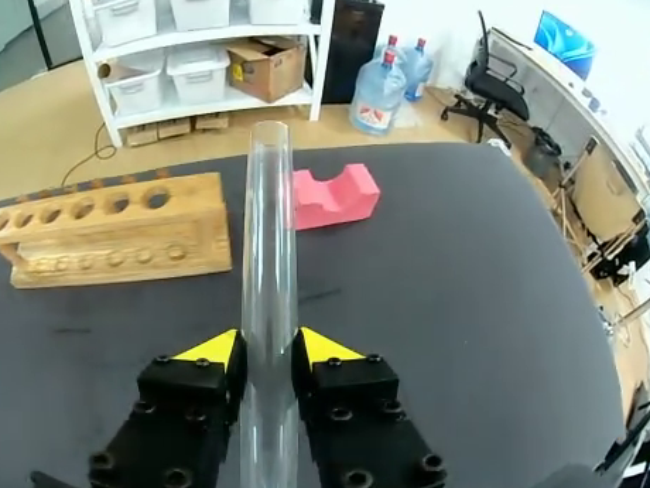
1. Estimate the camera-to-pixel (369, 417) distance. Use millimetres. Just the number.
69
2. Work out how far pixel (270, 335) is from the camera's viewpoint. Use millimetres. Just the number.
107
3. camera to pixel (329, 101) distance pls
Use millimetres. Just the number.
1713
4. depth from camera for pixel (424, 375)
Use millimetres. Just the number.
230
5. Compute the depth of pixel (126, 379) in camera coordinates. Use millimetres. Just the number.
178
